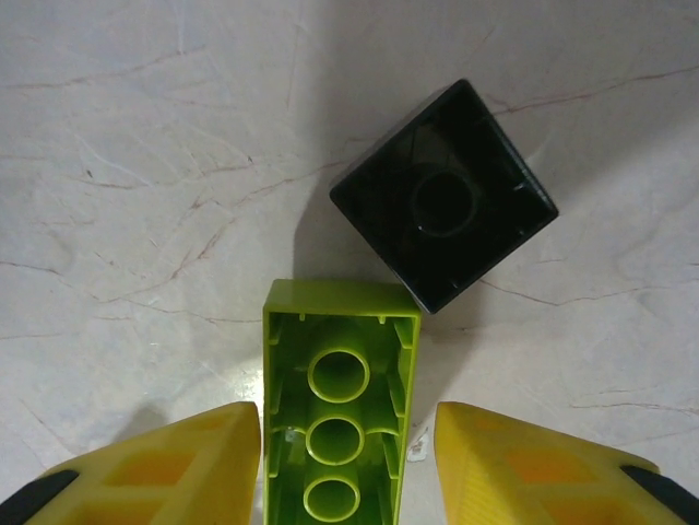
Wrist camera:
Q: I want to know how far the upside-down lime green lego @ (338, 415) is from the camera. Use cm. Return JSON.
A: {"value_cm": 9.3}
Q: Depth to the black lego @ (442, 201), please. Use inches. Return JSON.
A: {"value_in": 3.2}
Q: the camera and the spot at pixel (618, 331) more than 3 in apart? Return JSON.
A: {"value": true}
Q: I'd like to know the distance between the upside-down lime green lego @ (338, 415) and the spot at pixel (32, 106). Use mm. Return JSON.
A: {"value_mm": 95}
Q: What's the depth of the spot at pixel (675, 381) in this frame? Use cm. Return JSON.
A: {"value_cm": 11.9}
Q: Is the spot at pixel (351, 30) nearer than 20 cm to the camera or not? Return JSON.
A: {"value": true}
